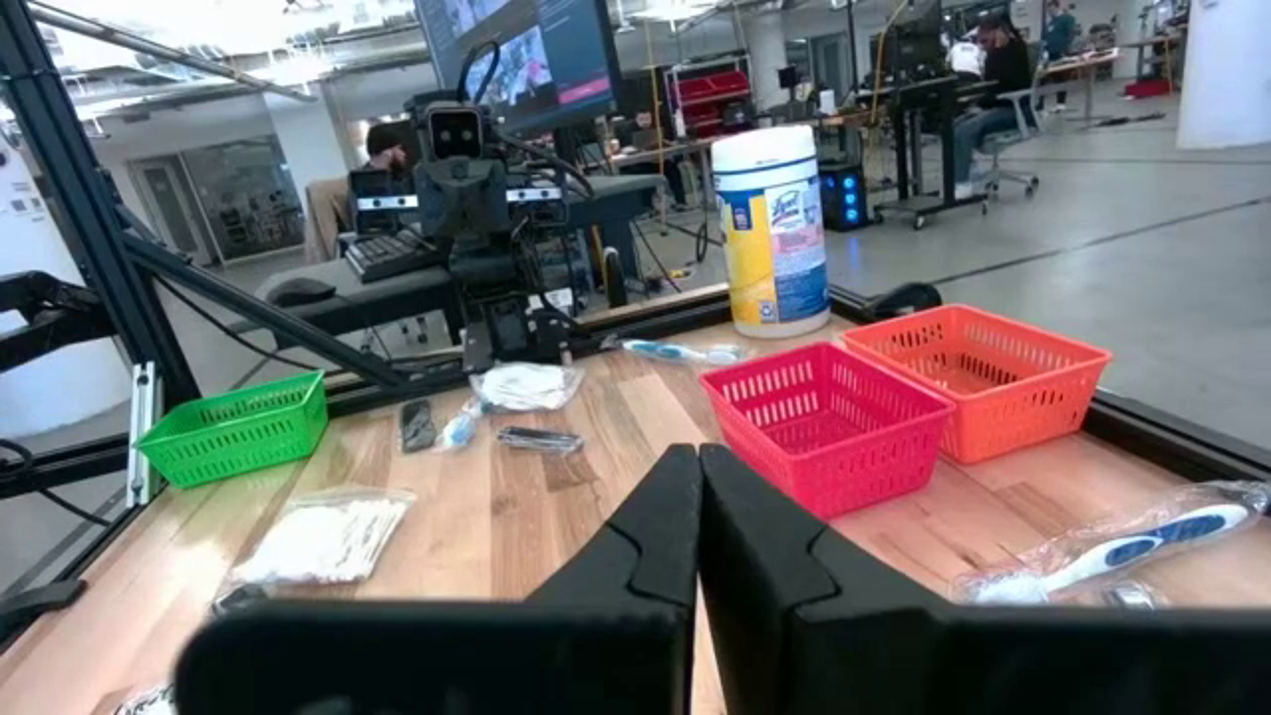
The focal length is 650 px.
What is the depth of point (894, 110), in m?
4.43
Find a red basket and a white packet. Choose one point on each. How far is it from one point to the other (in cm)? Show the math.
Red basket: pixel (831, 426), depth ≈ 49.8 cm
White packet: pixel (320, 547), depth ≈ 43.8 cm
Offset in the image plane ≈ 37.4 cm
Depth offset = 49.8 - 43.8 = 6.0 cm
Total distance = sqrt(offset in the image plane^2 + depth offset^2) = sqrt(37.4^2 + 6.0^2) = 37.9 cm
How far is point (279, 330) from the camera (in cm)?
69.8
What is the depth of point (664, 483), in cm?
8.8
